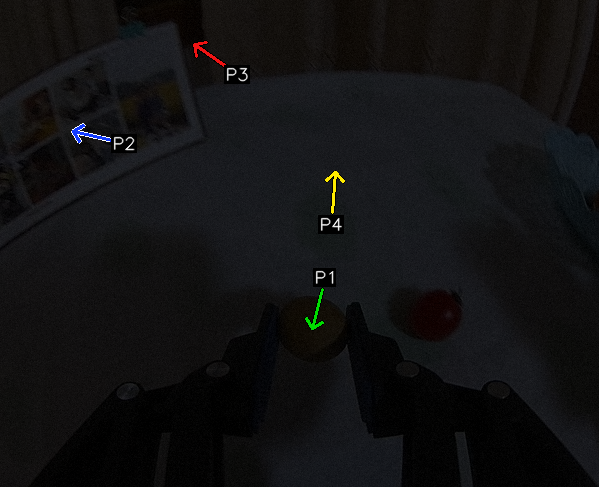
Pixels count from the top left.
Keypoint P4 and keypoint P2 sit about 26.5 centimeters from each other.
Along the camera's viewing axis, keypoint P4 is 26.0 centimeters out.
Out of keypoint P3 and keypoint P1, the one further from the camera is keypoint P3.
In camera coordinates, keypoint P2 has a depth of 22.5 centimeters.
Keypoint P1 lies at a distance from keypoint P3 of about 67.3 centimeters.
